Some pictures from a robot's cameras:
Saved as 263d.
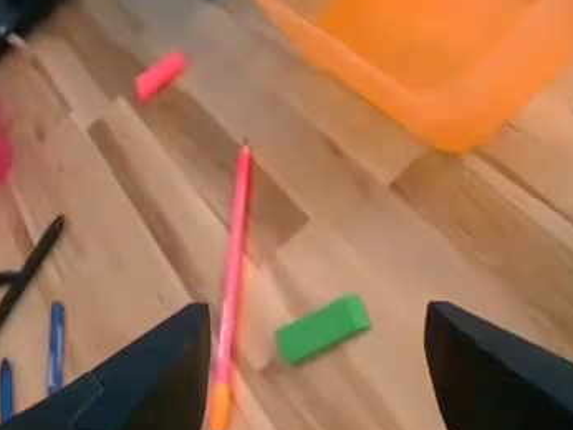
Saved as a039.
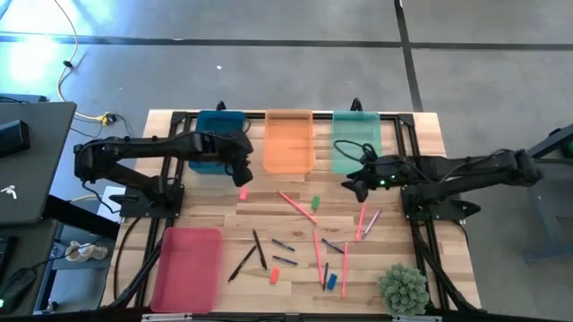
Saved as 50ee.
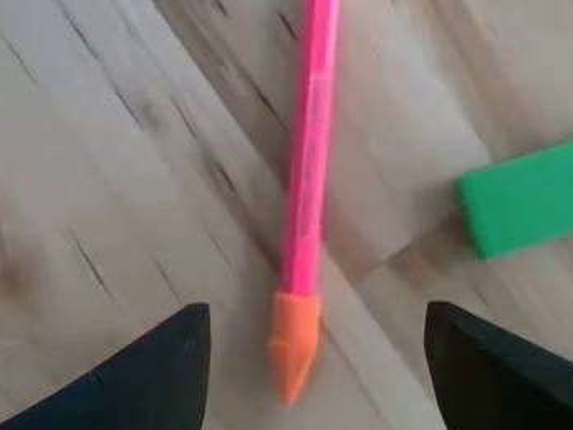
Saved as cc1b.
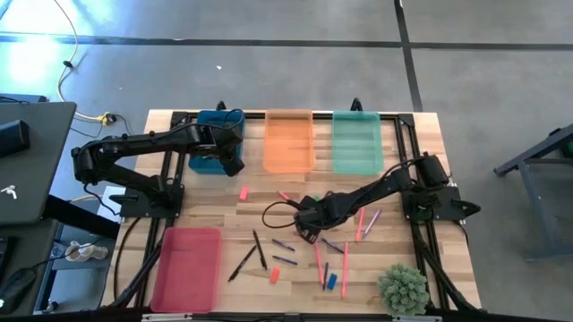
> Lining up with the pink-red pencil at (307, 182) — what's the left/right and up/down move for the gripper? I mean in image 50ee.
left by 3 millimetres, then up by 24 millimetres
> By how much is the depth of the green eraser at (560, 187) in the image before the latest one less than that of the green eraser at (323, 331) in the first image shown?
162 millimetres
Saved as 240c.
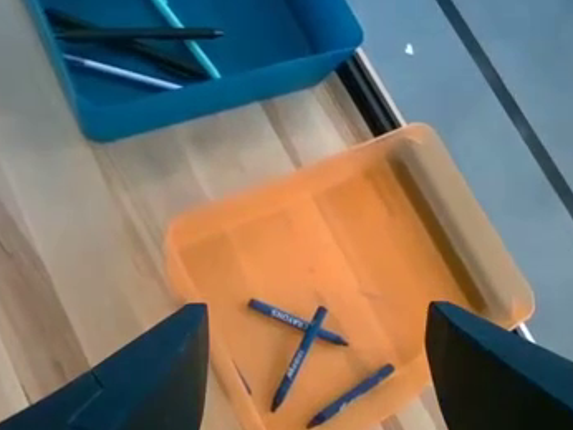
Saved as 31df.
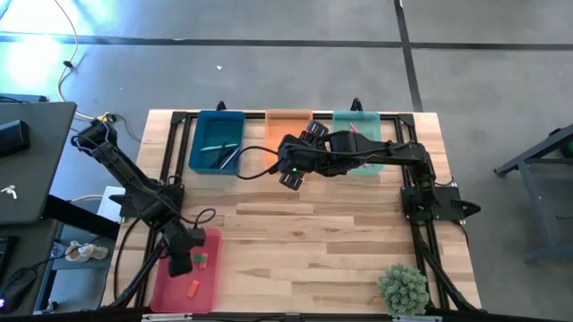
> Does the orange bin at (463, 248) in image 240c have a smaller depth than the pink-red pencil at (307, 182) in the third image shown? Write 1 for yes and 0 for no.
0
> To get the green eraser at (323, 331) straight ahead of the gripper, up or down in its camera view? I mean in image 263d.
down
